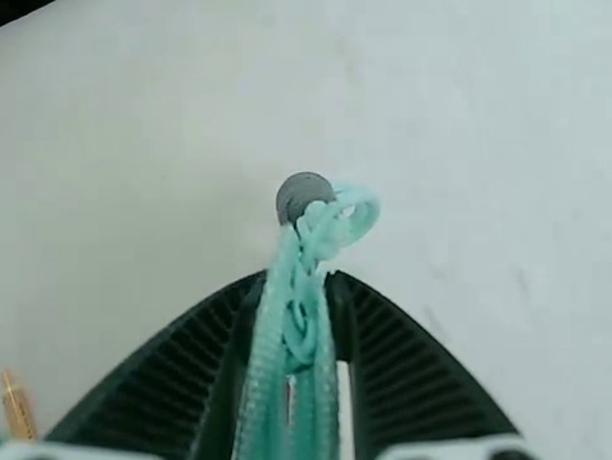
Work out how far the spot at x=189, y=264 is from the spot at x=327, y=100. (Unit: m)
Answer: Going straight from the spot at x=189, y=264 to the spot at x=327, y=100 covers 0.120 metres.
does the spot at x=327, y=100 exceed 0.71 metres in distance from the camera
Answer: no
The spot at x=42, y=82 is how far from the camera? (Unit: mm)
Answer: From the lens, the spot at x=42, y=82 is about 370 millimetres away.
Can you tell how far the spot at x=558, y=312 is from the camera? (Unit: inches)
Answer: The depth of the spot at x=558, y=312 is 11.0 inches.
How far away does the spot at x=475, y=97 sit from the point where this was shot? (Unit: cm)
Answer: The spot at x=475, y=97 appears at a camera distance of 29.8 centimetres.
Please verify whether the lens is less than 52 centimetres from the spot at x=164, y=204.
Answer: yes
